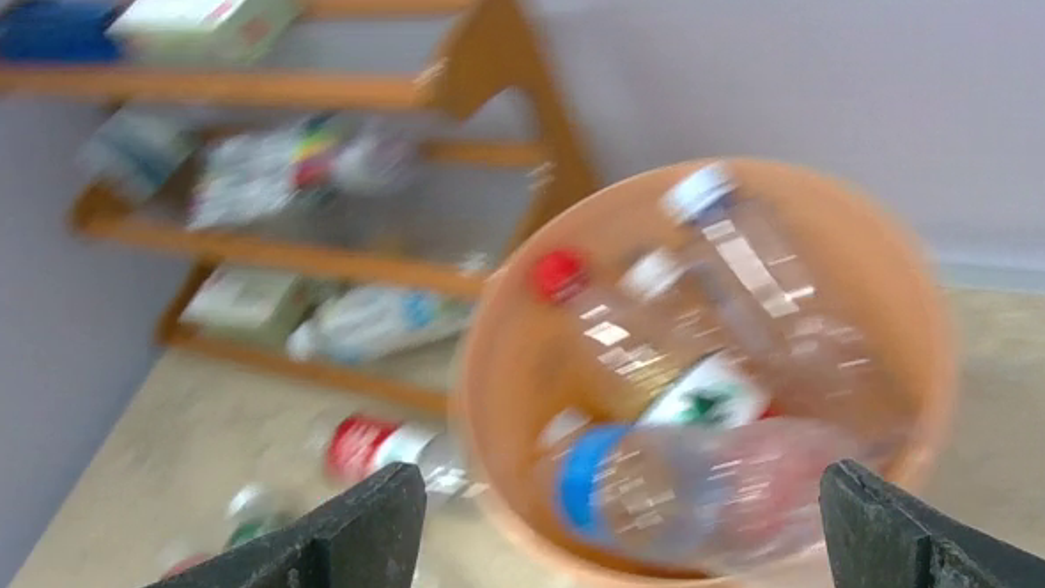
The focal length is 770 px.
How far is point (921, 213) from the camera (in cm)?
60.6
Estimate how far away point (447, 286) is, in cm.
54.4
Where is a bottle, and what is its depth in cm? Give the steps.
Position in the image: (663, 381)
Endpoints: (603, 407), (661, 322)
Span in pixels = √((661 − 603)² + (407 − 322)²) = 103 px
Real span ≈ 5.7 cm
Depth = focal length × real span ÷ span in pixels = 770 × 5.7 ÷ 103 = 42.6 cm
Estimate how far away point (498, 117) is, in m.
0.588
